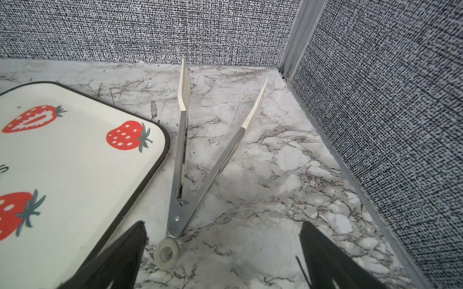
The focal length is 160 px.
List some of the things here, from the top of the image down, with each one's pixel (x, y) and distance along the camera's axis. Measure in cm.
1. white strawberry tray: [73, 163], 20.3 cm
2. metal kitchen tongs: [181, 211], 16.8 cm

